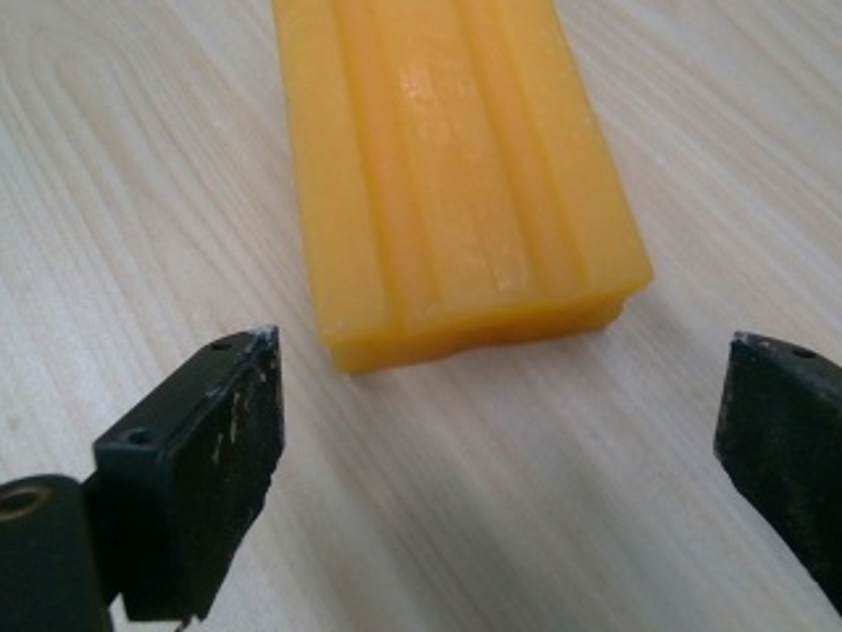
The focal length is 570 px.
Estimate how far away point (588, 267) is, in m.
0.124
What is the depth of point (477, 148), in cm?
13.2
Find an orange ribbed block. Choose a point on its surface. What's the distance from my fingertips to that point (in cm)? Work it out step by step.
Where the fingertips would meet: at (489, 348), depth ≈ 11.2 cm
Orange ribbed block: at (474, 243), depth ≈ 12.4 cm
Forward = object depth - fingertip depth = 12.4 - 11.2 = 1.2 cm
Right of the fingertips ≈ -0.2 cm
Down from the fingertips ≈ -2.2 cm
Straight-line distance = √(forward² + right² + down²) = √(1.2² + (-0.2)² + (-2.2)²) = 2.5 cm
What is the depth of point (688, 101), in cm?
17.7
